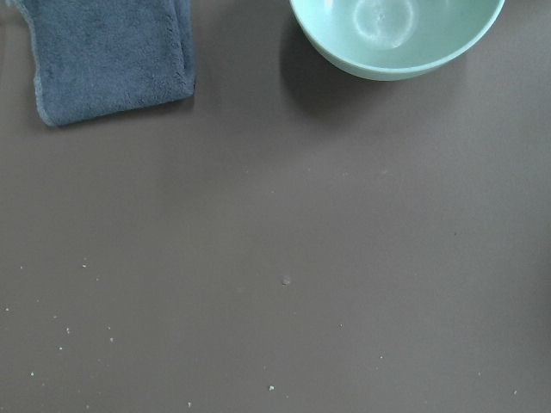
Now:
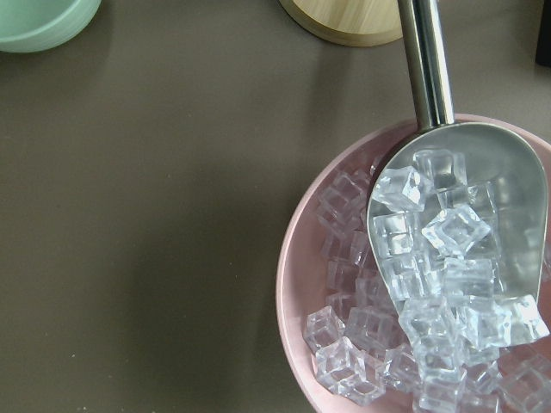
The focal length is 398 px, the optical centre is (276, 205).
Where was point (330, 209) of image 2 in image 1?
out of view
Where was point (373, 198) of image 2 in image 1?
out of view
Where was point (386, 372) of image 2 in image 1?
out of view
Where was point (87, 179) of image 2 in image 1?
[480, 199]
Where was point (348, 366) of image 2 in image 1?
out of view
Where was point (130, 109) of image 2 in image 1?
[508, 114]
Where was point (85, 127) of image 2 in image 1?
[463, 143]
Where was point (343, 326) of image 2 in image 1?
out of view
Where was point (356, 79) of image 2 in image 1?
out of view
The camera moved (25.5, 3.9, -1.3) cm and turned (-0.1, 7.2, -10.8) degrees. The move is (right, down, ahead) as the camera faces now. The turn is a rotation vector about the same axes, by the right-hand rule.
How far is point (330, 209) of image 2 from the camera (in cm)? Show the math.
Match in image 1: out of view, so can't triangulate
Depth ≈ 25.8 cm
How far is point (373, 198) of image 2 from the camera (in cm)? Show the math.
Match in image 1: out of view, so can't triangulate
Depth ≈ 22.1 cm
